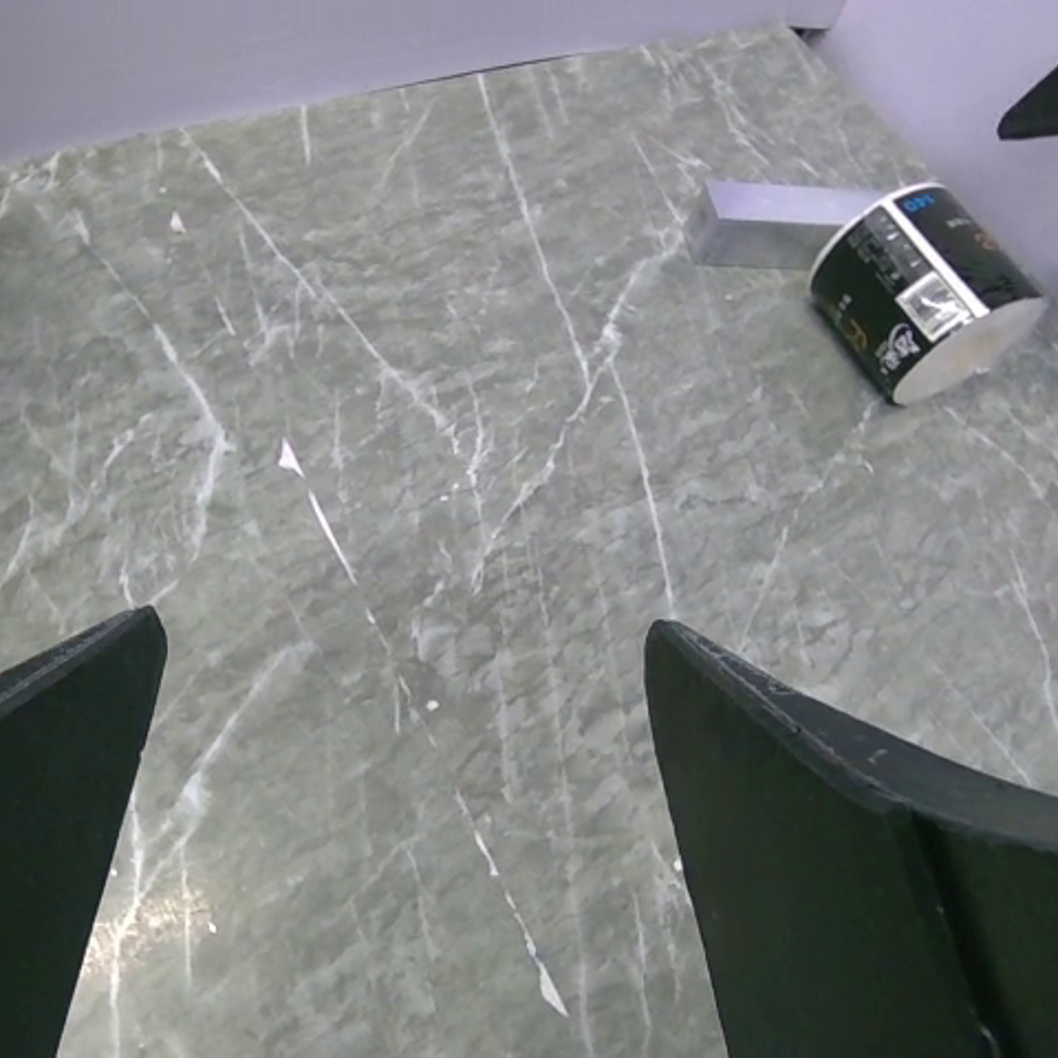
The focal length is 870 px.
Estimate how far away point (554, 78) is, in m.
0.696
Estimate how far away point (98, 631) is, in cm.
13.1
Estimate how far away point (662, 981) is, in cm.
39.1
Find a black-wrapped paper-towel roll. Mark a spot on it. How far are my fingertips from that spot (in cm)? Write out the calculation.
Where the fingertips would meet: pixel (399, 637), depth: about 14.9 cm
Black-wrapped paper-towel roll: pixel (918, 292), depth: about 51.8 cm
Forward = object depth - fingertip depth = 51.8 - 14.9 = 36.9 cm
Right of the fingertips: about 30.0 cm
Down from the fingertips: about -16.5 cm
Distance = sqrt(forward^2 + right^2 + down^2) = sqrt(36.9^2 + 30.0^2 + (-16.5)^2) = 50.3 cm
